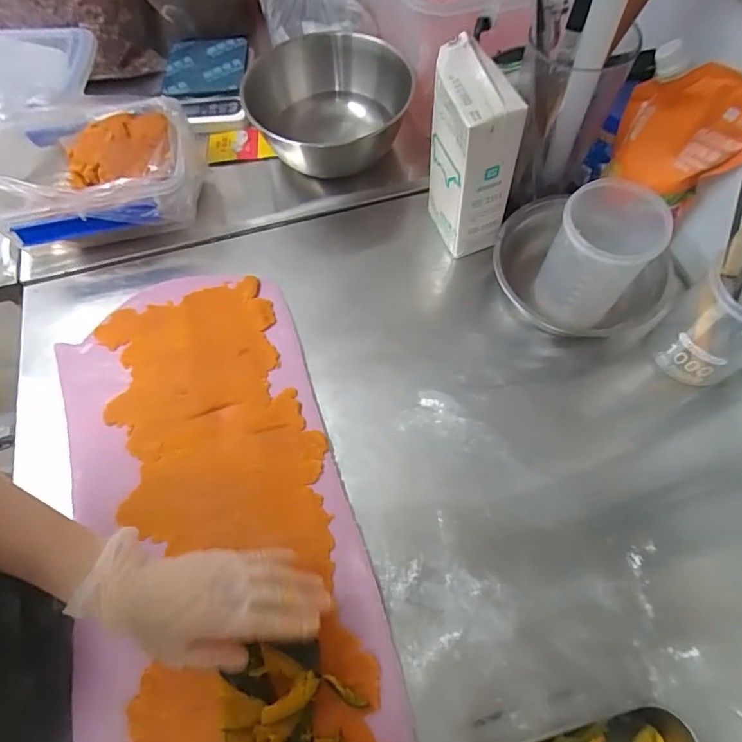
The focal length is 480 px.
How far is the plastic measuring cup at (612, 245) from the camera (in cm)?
51.7
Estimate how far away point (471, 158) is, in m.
0.50
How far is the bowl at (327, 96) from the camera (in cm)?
66.0
